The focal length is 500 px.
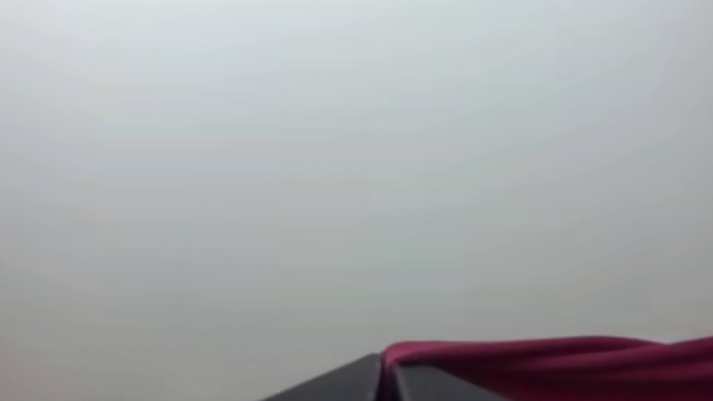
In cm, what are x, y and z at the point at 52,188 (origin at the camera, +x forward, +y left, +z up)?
(55.2, 38.8, 2.2)

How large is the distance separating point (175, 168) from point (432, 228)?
344 millimetres

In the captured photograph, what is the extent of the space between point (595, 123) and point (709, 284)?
17.49 inches

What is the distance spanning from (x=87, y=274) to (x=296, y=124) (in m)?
0.331

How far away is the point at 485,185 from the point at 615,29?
1.220 feet

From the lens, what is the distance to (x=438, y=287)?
2.189 ft

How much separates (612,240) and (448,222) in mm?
301

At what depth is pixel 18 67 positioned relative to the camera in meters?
0.534

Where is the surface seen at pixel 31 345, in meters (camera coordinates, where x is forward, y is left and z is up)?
(0.547, 0.443, -0.185)

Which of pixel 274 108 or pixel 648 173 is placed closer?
pixel 274 108

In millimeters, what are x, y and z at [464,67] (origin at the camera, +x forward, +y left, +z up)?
(664, -147, 187)

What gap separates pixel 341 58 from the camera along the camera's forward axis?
24.73 inches

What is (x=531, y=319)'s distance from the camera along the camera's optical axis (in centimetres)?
70.4

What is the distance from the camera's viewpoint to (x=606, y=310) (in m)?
0.739

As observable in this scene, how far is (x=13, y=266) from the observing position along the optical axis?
0.540 metres

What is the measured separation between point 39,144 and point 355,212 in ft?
1.405

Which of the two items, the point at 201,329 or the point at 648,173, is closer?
the point at 201,329

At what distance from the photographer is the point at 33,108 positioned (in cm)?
54.3

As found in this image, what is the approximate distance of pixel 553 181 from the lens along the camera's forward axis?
2.305 ft

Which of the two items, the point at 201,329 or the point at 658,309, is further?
the point at 658,309

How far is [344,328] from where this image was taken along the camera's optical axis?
0.641 m
